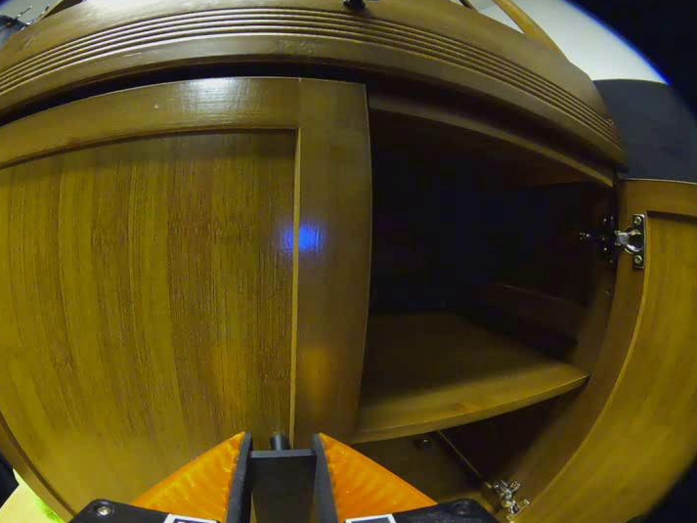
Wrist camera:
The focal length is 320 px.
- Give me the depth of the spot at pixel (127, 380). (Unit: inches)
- 4.5 in
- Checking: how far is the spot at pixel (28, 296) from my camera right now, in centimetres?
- 9.6 cm
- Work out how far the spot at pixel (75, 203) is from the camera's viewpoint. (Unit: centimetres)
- 10.1 cm
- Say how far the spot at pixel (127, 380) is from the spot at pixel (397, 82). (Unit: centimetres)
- 22.2 cm
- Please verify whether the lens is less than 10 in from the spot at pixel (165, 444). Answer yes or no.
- yes
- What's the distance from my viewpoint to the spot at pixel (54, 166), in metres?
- 0.093 m
